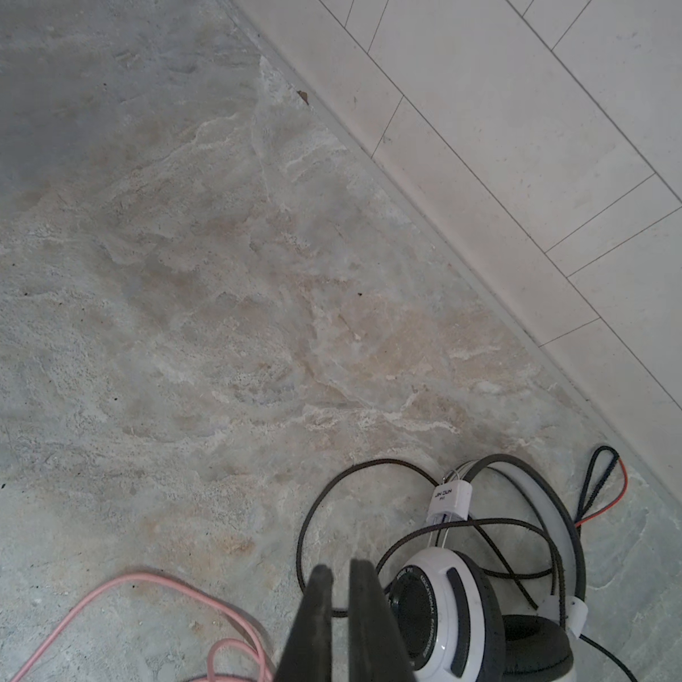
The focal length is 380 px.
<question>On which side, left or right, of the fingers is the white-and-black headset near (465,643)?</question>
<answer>right</answer>
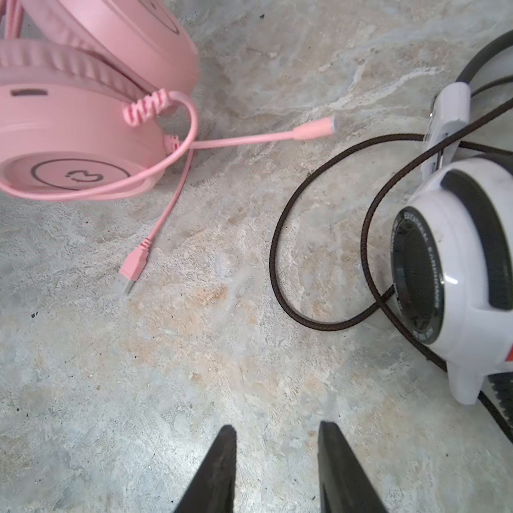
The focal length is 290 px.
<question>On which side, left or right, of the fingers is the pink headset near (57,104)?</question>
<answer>left</answer>
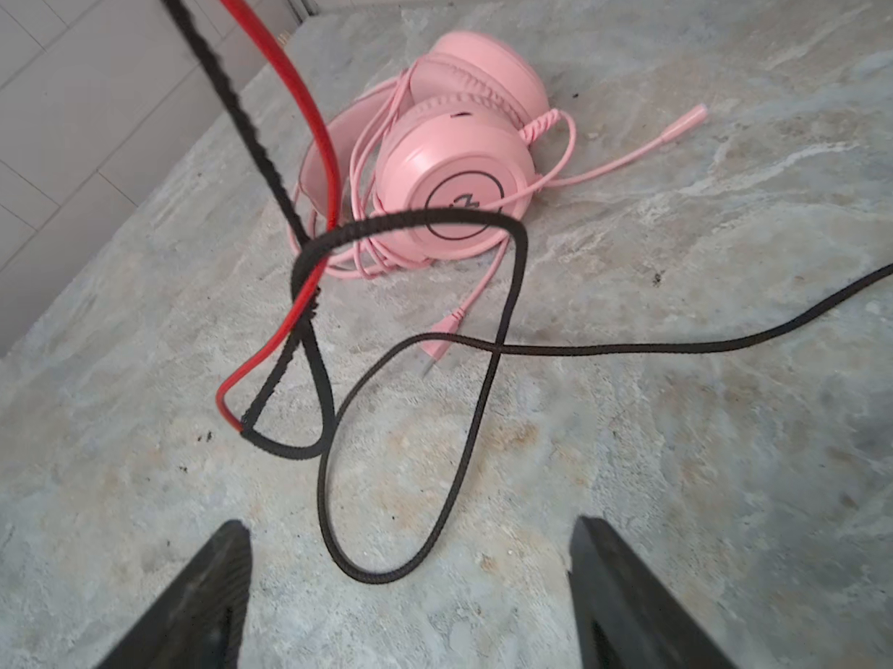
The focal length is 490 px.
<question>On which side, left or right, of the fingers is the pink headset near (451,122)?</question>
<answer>right</answer>
